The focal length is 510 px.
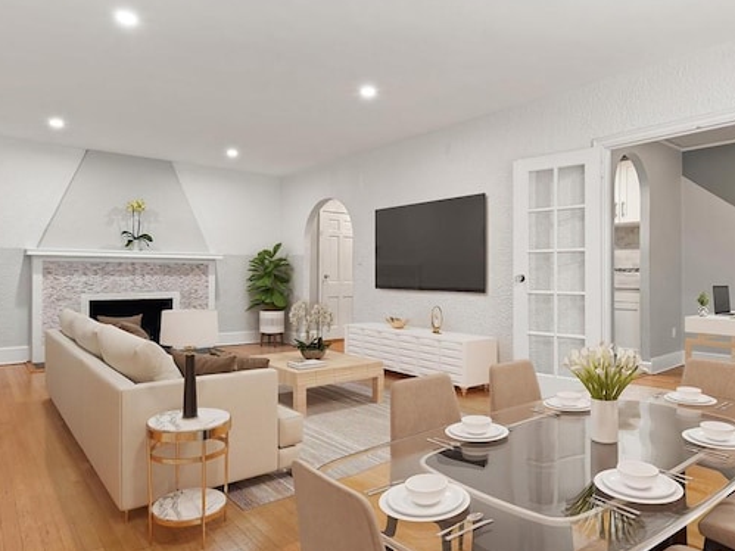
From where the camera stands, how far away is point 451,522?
3.92ft

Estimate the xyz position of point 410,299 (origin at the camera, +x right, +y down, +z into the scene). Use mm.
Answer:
(520, 300, 6197)

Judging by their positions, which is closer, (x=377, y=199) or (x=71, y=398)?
(x=71, y=398)

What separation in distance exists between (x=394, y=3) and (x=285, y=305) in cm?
559

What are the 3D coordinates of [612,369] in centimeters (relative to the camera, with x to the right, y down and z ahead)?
(84, 32, 175)

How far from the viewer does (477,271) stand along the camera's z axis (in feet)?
17.5

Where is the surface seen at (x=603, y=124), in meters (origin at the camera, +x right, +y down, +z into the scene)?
(1.97, -1.26, 4.30)

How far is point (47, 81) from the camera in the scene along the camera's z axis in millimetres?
4339

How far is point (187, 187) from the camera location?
7.58 m

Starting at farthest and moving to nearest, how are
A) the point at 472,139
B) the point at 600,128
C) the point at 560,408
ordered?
1. the point at 472,139
2. the point at 600,128
3. the point at 560,408

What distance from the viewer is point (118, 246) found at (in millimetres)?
6943

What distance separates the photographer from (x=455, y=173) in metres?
5.61

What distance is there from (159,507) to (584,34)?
382 cm

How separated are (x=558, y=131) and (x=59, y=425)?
4816 mm

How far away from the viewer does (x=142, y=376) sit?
2630 millimetres

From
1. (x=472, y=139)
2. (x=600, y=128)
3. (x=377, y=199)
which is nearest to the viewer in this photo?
(x=600, y=128)

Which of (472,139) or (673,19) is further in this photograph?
(472,139)

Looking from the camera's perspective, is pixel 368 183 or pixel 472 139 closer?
pixel 472 139

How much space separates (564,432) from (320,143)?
5171mm

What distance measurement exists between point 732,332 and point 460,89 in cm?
324

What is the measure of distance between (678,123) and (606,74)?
0.72 m

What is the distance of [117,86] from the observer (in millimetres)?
4420

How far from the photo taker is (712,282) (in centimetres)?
624
